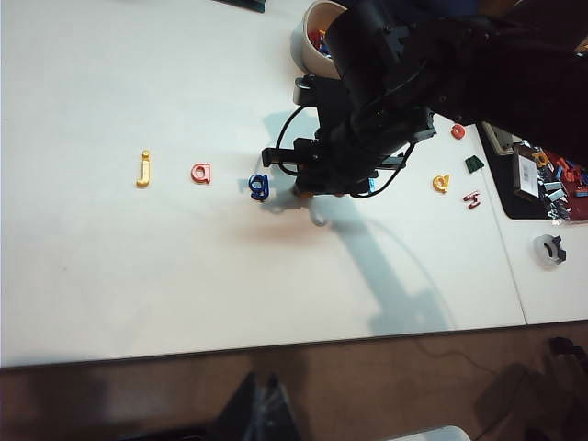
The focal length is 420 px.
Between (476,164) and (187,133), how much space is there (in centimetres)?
44.0

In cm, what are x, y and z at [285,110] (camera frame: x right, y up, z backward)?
(-2.2, 14.9, -55.9)

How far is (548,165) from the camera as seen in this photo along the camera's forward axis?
2.345ft

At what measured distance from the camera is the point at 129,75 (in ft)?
1.605

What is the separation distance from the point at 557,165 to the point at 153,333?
2.286ft

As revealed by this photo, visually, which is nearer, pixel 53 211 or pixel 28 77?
pixel 53 211

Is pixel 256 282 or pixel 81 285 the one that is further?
pixel 256 282

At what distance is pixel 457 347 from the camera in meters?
1.418

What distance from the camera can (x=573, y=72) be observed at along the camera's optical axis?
0.221m

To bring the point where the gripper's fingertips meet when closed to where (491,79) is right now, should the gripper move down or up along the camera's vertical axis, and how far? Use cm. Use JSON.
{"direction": "up", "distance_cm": 12.2}

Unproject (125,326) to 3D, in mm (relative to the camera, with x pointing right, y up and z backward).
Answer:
(-165, -98, -393)

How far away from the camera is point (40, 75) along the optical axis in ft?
1.473

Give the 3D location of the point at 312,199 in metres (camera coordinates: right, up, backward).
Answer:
(0.014, 0.028, -0.524)

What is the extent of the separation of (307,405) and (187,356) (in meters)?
0.843

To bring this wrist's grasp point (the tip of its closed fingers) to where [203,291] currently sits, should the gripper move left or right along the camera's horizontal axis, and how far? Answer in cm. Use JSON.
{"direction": "left", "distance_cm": 9.2}

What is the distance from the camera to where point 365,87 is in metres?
0.334

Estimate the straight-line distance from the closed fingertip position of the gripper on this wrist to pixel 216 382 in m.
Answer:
1.010

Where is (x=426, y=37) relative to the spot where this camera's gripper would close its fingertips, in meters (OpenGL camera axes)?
(0.089, 0.156, -0.173)

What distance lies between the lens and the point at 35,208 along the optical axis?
0.400m

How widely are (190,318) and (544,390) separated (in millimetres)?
1526

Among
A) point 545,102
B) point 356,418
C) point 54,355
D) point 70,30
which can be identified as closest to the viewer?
point 545,102

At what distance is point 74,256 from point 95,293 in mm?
40

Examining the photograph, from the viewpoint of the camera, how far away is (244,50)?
0.571 meters

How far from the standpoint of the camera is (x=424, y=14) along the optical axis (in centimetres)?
65.9

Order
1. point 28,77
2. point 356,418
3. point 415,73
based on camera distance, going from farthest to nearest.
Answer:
point 356,418
point 28,77
point 415,73

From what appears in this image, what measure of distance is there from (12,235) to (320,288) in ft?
1.019

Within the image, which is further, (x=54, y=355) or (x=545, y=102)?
(x=54, y=355)
